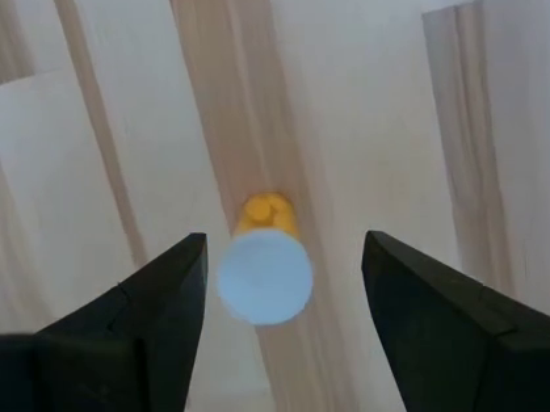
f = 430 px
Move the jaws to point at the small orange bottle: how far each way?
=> left: 6 millimetres and down: 10 millimetres
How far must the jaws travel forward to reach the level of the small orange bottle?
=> 5 millimetres
